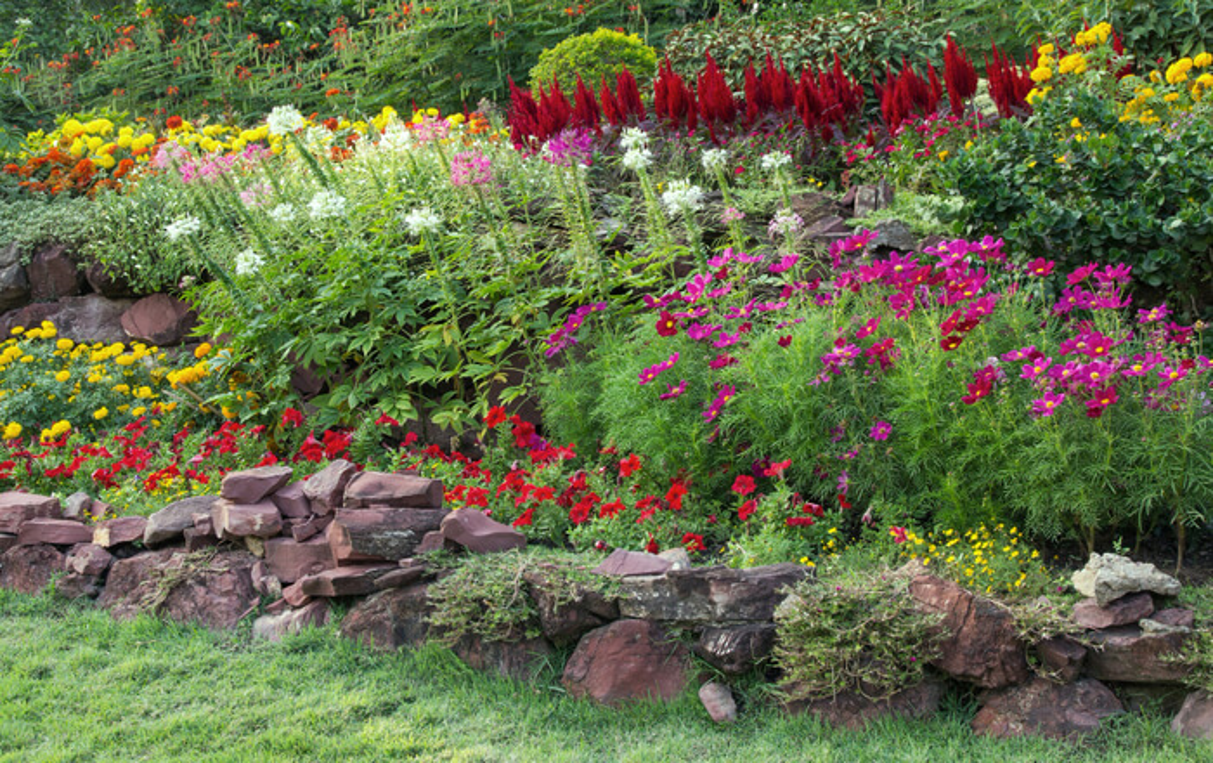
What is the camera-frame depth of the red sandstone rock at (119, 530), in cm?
469.1
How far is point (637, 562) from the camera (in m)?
3.613
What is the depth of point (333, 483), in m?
4.422
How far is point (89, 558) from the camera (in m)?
4.656
